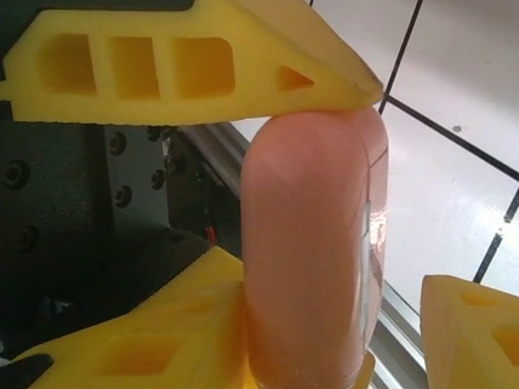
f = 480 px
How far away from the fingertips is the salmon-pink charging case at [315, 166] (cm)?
The salmon-pink charging case at [315, 166] is located 3.2 centimetres from the end effector's fingertips.
